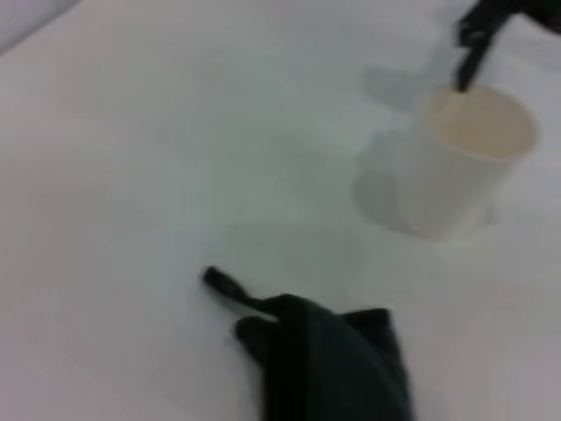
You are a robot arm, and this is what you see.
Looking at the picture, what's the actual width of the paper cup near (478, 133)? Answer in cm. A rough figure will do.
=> 6 centimeters
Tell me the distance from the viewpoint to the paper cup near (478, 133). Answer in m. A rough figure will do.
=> 0.33 meters
